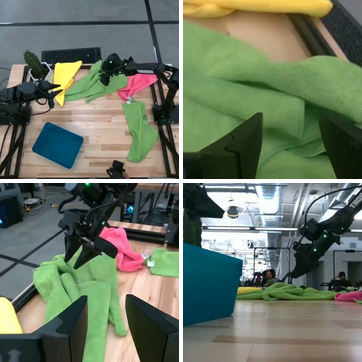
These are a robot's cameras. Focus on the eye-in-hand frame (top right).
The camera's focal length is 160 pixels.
### Tell me the distance between the camera and the crumpled green towel located at column 265, row 85. Give it in centimetres.
16.0 centimeters or so.

### L/R offset to the crumpled green towel located at column 265, row 85 from the tips, in centimetres?
That's 2.2 centimeters to the left.

